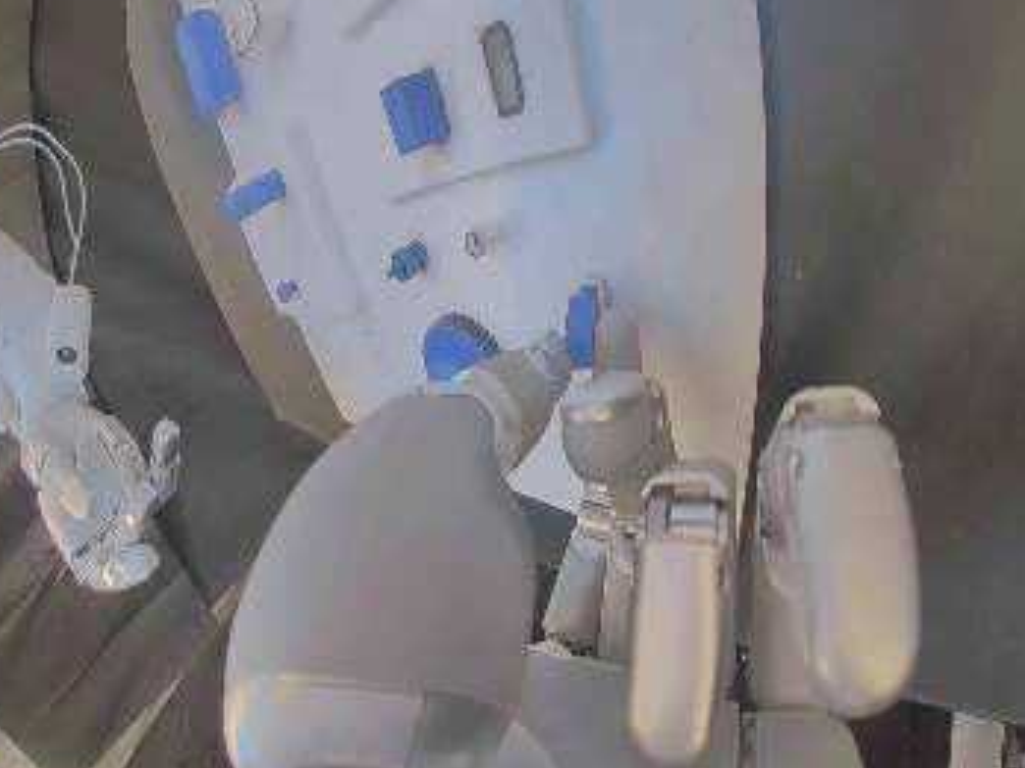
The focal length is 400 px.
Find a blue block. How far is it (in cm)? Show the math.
Pixel: (416, 104)
Edges: (406, 78), (426, 146)
Size in the image = √((426 - 406)² + (146 - 78)²) = 71 px
Physical size ≈ 2.2 cm
Depth = focal length × physical size / size in the image = 400 × 2.2 / 71 = 12.4 cm
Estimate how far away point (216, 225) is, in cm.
39.2
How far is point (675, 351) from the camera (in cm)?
14.1
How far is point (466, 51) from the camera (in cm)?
11.3
